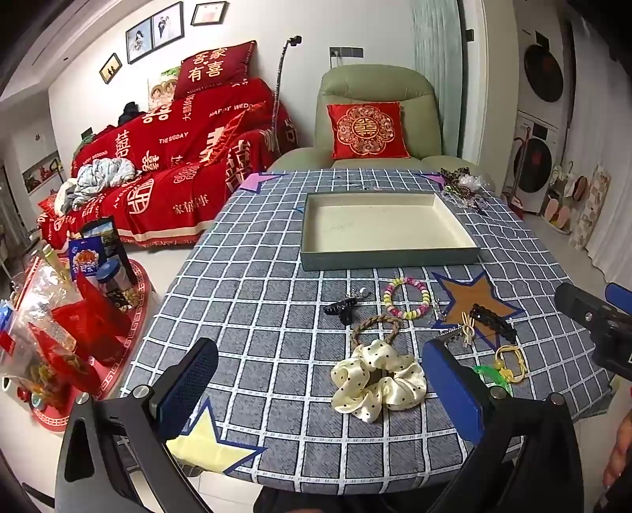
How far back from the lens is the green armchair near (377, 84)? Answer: 45 in
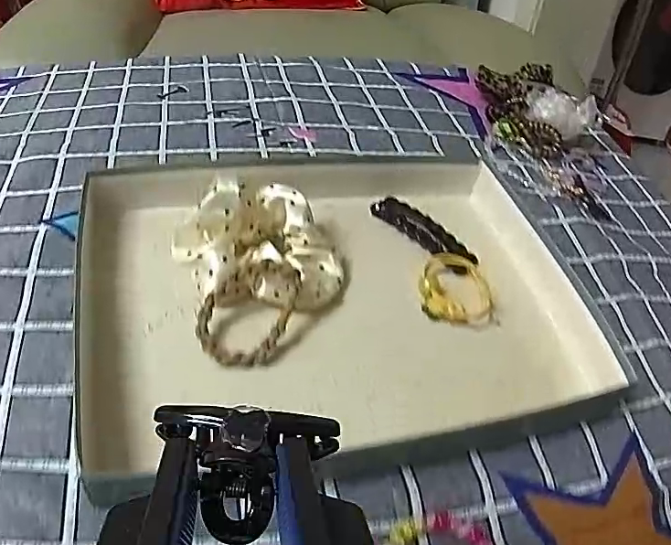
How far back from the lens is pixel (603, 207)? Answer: 19 in
